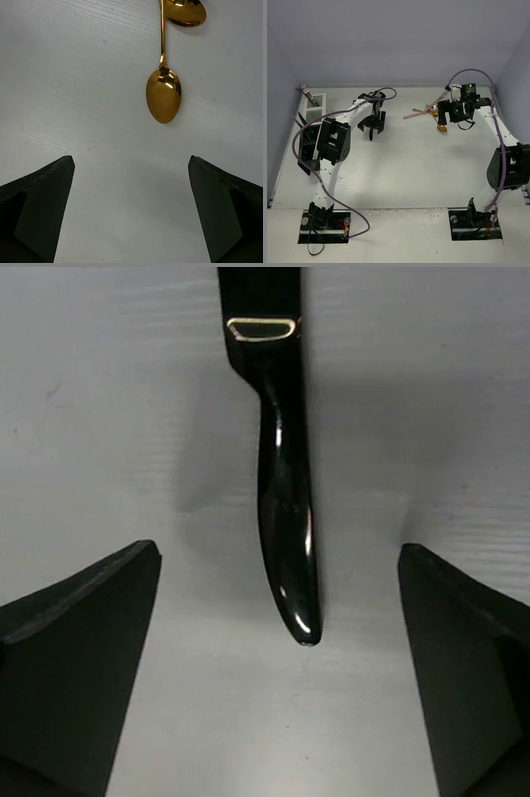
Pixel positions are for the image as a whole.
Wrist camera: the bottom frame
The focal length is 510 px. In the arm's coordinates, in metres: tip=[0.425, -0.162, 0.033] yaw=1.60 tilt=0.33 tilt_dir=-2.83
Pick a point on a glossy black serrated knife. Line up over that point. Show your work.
Glossy black serrated knife: at (272, 424)
Where the gripper would land: (277, 545)
Error right in the image ≈ -0.001 m
Error up in the image ≈ 0.039 m
Image right, in the arm's axes = (cos(yaw), sin(yaw)) = (cos(1.60), sin(1.60)) = (-0.029, 1.000)
Image up, in the arm's axes = (-sin(yaw), cos(yaw)) = (-1.000, -0.029)
Move = error right · image right + error up · image up = -0.001 · (-0.029, 1.000) + 0.039 · (-1.000, -0.029) = (-0.039, -0.002) m
New position = tip + move = (0.425, -0.162) + (-0.039, -0.002) = (0.386, -0.164) m
Length of the move = √((-0.039)² + (-0.002)²) = 0.039 m
Already lined up (within 0.02 m)? 0.039 ≥ 0.02, so no
